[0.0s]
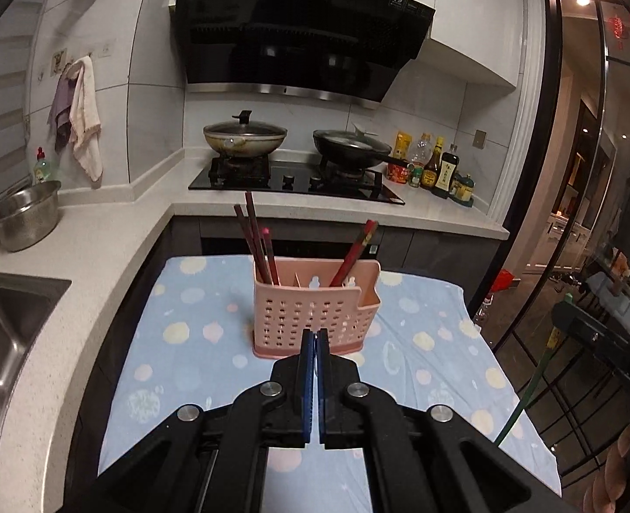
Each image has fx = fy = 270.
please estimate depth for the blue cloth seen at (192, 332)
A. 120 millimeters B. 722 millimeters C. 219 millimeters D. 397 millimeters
D
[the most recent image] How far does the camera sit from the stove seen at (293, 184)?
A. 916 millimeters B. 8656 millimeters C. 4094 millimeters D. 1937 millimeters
A
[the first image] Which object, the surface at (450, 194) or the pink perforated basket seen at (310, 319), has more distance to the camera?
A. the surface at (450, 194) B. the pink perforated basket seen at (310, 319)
A
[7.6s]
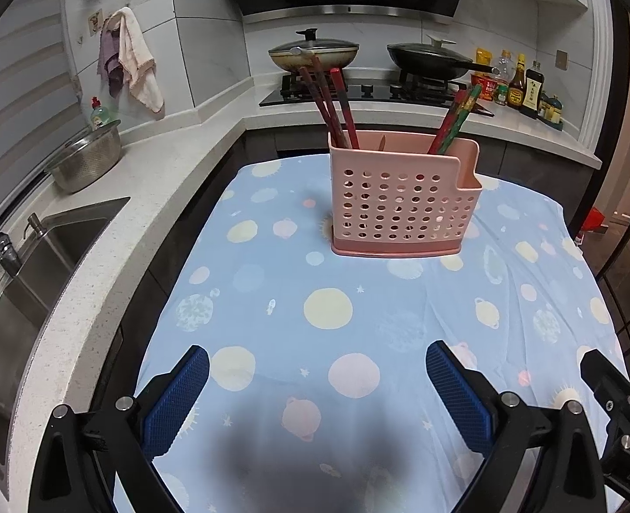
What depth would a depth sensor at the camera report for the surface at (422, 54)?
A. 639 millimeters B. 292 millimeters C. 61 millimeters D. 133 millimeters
A
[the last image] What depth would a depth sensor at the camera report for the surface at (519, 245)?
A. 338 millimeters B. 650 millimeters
A
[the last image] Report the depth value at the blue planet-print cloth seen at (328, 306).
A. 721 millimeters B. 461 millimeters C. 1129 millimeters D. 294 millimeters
D
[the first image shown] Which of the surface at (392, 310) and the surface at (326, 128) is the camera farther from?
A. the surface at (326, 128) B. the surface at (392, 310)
A
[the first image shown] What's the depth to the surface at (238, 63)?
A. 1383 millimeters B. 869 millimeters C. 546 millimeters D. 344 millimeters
B
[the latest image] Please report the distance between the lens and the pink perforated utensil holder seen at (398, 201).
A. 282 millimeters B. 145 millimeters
A
